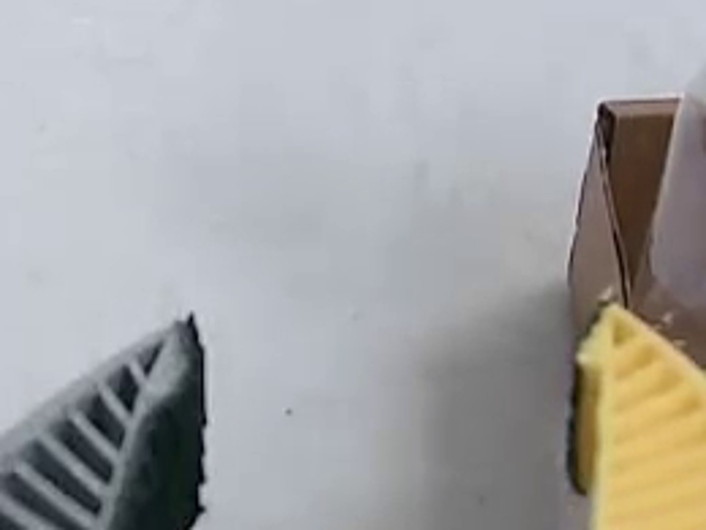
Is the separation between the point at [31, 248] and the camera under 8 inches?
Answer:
No.
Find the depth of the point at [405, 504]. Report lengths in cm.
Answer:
About 23.8 centimeters.
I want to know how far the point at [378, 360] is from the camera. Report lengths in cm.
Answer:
About 25.7 centimeters.
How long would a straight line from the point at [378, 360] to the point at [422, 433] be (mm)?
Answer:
About 18 millimeters.
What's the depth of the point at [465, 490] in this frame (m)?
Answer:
About 0.240 meters.
